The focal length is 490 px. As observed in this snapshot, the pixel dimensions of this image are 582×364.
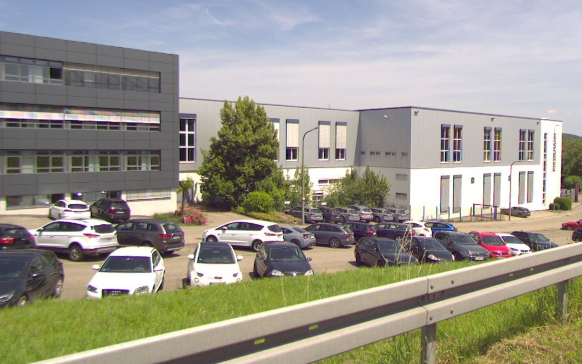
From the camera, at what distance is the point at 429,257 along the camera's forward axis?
77.3 ft

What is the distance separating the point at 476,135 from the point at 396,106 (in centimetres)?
1575

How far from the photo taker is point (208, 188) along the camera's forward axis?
53.1 meters

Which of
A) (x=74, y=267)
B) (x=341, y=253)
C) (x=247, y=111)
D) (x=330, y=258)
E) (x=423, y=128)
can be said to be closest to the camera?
(x=74, y=267)

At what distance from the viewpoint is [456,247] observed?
2581cm

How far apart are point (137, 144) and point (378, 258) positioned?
27.4 metres

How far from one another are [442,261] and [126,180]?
94.1 ft

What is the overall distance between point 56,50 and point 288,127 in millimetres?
30204

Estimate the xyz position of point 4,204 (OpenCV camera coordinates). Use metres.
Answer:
(-20.53, 1.54, 38.01)

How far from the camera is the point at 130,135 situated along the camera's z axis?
42.6 meters

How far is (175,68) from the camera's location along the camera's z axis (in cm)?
4442

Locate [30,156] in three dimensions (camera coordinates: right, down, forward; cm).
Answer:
(-1917, -188, 3880)

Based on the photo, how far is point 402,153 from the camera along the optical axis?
6485 centimetres

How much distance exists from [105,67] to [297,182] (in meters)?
22.0

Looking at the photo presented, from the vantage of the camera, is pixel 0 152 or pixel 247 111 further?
pixel 247 111

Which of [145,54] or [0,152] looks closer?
[0,152]

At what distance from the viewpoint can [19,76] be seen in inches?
1824

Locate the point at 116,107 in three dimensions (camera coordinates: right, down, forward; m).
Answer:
(-14.14, -5.85, 41.88)

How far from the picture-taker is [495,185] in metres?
75.9

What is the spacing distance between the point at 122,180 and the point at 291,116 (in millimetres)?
26795

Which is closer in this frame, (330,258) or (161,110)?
(330,258)

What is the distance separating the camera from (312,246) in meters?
31.5

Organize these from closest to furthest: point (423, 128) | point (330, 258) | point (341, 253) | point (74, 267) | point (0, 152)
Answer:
point (74, 267) < point (330, 258) < point (341, 253) < point (0, 152) < point (423, 128)
